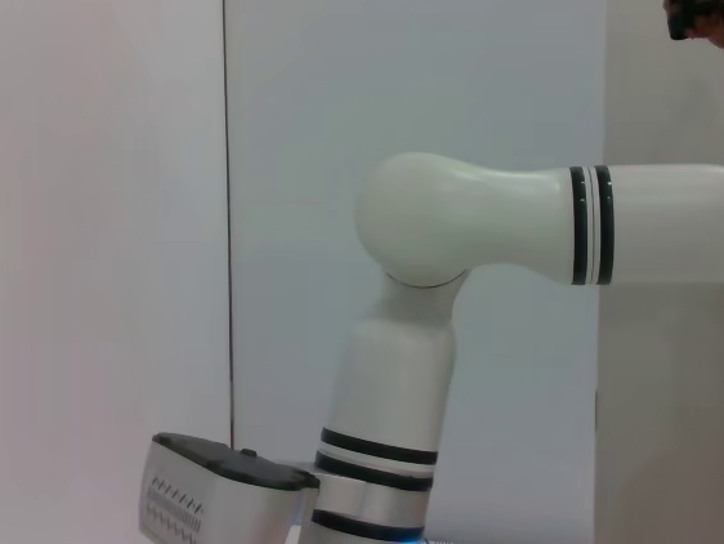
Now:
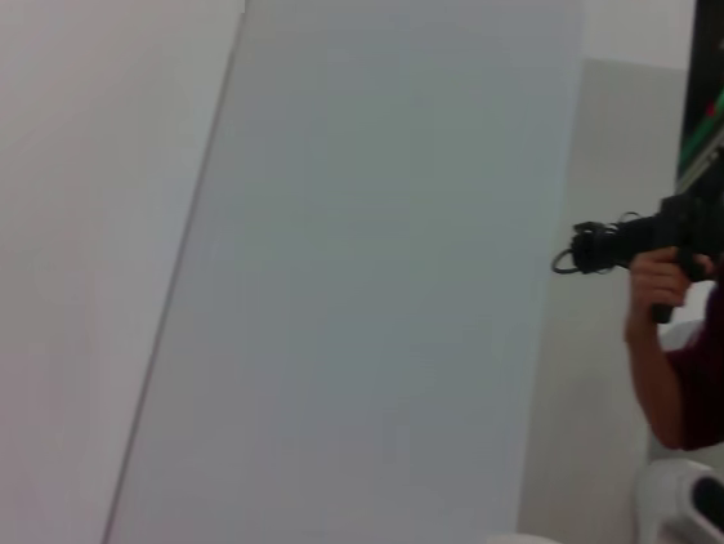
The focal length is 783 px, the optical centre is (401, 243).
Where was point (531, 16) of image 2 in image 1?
out of view
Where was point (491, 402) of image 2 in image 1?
[559, 130]
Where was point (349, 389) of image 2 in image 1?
[416, 143]
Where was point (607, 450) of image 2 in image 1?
out of view
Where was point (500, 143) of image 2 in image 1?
out of view
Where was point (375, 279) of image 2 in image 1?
[421, 26]
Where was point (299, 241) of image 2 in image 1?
[337, 3]
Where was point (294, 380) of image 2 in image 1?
[361, 144]
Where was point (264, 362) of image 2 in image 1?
[330, 132]
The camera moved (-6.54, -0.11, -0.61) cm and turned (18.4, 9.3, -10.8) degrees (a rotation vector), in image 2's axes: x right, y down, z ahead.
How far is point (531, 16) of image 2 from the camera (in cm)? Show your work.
Same point in image 1: out of view, so can't triangulate
Estimated depth ≈ 87.7 cm
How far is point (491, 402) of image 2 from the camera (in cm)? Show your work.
Same point in image 1: (559, 130)
Lens distortion: small
Corrected for the turn = (559, 130) rotated by (-18.4, -9.3, 10.8) degrees = (425, 402)
Parallax in x = 425 - 491 = -66 px
Pixels from centre = 425 - 401 = 24 px
Depth = (focal length × move right - pixels from centre × move ahead) / parallax = (783 × (-6.54) - 24 × (-0.61)) / (-66) = (-5120.82 - (-14.64)) / (-66) = -5106.18 / (-66) = 77.4 cm
